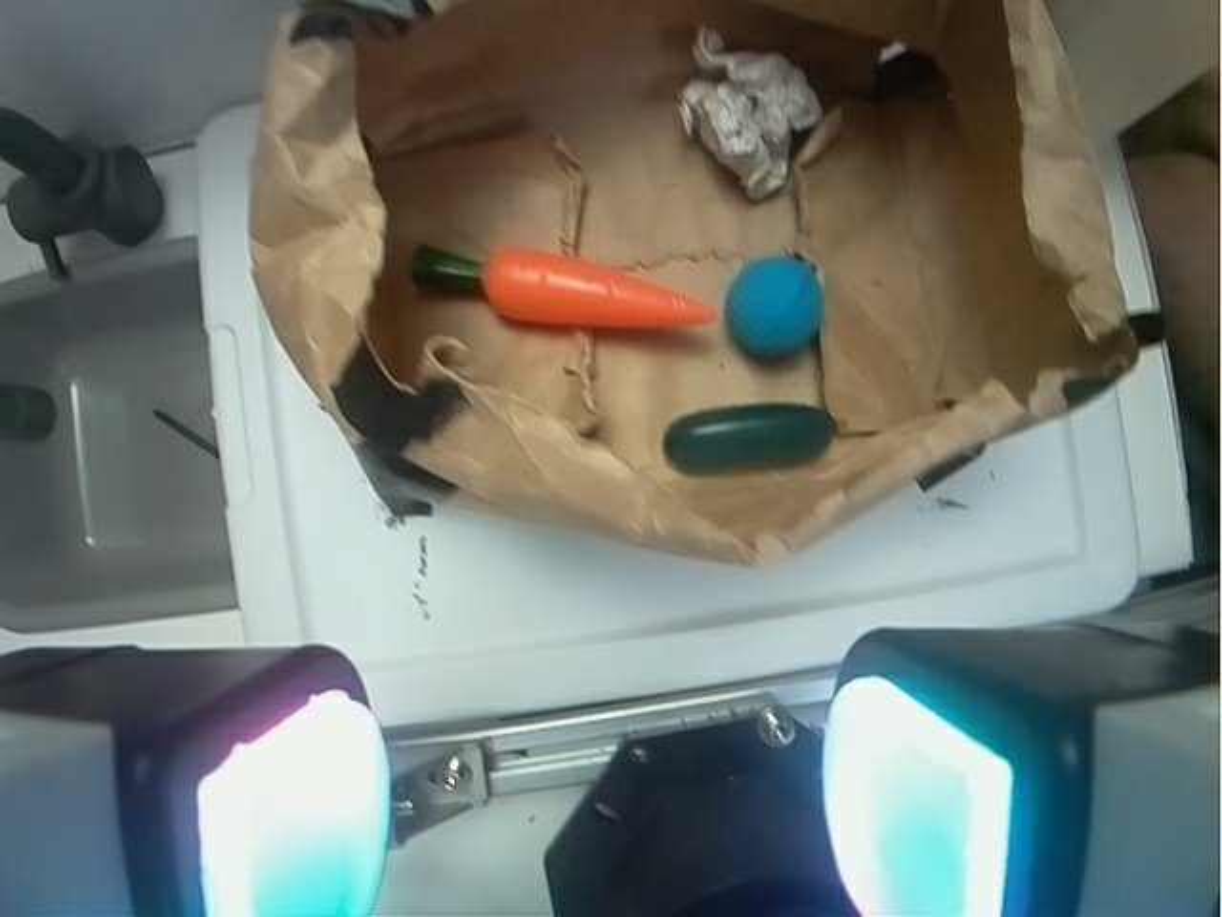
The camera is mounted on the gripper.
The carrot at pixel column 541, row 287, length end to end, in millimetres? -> Roughly 125mm.
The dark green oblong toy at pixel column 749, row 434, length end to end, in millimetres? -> Roughly 70mm.
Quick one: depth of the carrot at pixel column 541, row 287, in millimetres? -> Roughly 254mm.
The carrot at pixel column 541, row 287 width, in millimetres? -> Roughly 27mm.
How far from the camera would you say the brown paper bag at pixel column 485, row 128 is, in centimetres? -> Roughly 27.3cm.
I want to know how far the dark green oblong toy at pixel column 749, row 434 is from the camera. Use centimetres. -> Roughly 25.2cm.
